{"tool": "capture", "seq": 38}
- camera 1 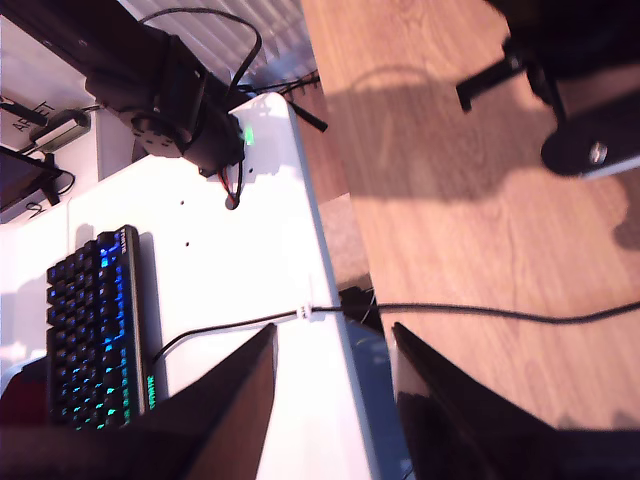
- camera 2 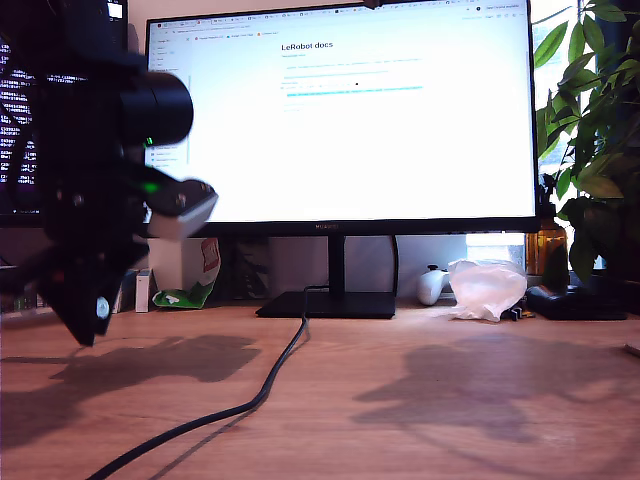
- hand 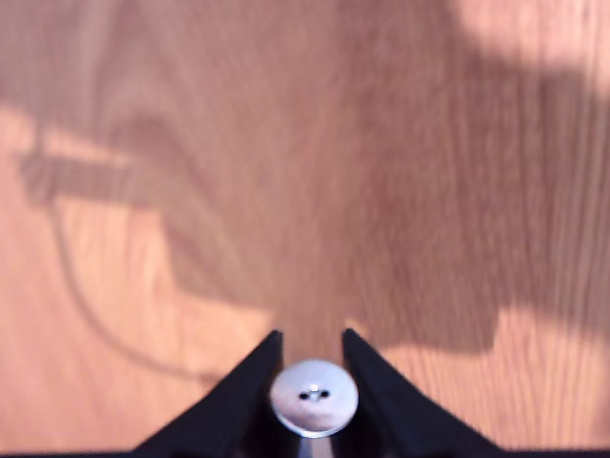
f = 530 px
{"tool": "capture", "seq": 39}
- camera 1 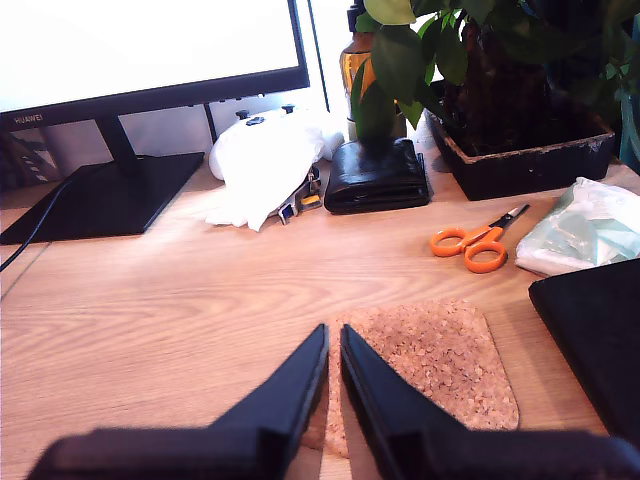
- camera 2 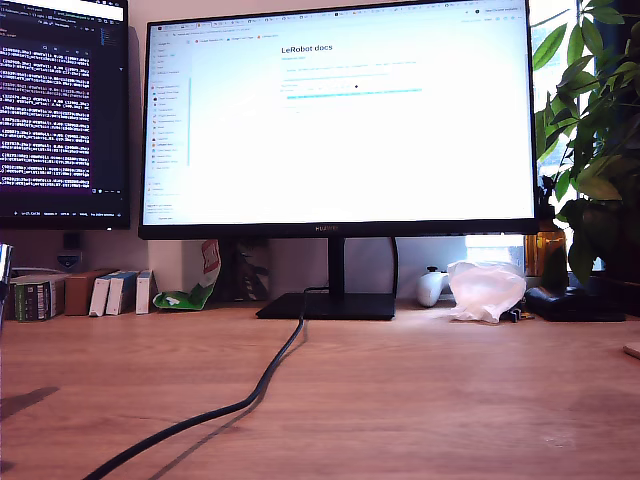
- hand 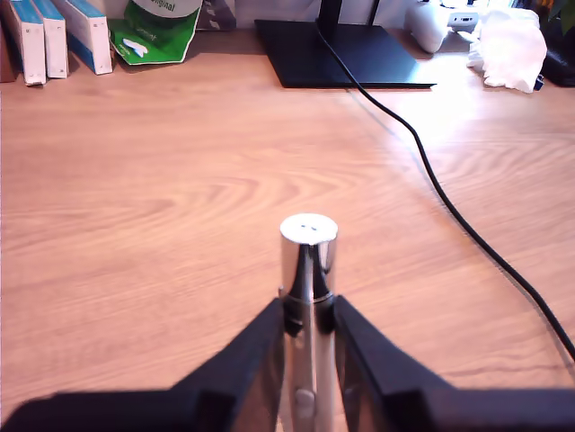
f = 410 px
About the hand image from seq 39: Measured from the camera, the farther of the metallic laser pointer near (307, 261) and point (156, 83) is point (156, 83).
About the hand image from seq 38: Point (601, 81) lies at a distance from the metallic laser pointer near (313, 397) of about 86 mm.
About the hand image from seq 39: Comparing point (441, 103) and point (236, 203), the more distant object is point (441, 103).
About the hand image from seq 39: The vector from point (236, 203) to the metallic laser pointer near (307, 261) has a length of 184 mm.
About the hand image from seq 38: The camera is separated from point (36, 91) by 157 mm.
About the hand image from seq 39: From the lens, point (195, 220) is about 269 mm away.
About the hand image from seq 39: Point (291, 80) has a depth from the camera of 432 mm.
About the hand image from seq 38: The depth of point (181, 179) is 155 mm.
